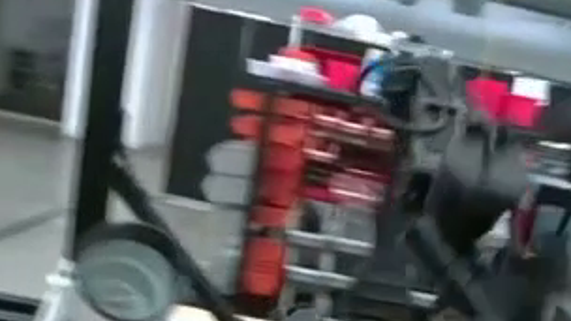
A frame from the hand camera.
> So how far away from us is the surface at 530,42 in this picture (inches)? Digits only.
191.2
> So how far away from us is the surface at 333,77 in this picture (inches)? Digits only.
102.2
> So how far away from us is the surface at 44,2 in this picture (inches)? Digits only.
209.3
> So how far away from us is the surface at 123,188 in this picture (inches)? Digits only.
29.2
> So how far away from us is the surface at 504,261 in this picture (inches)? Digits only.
16.6
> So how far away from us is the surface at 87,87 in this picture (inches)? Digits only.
28.6
